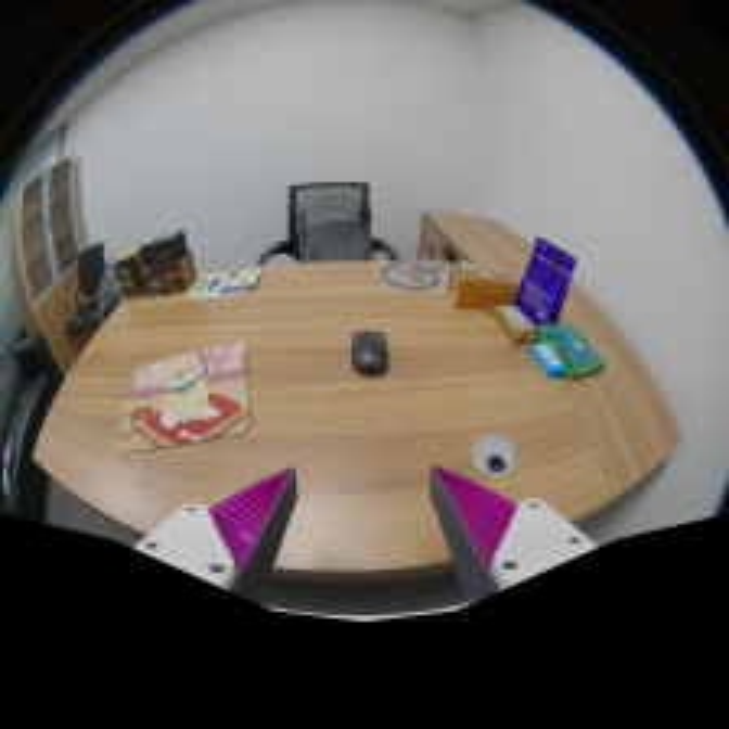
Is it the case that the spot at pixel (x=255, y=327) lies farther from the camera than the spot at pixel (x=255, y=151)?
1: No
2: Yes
1: No
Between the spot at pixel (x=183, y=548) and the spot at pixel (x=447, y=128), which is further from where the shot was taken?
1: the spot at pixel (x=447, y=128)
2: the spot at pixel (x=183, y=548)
1: the spot at pixel (x=447, y=128)
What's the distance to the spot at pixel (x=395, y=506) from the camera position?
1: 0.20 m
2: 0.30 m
2: 0.30 m
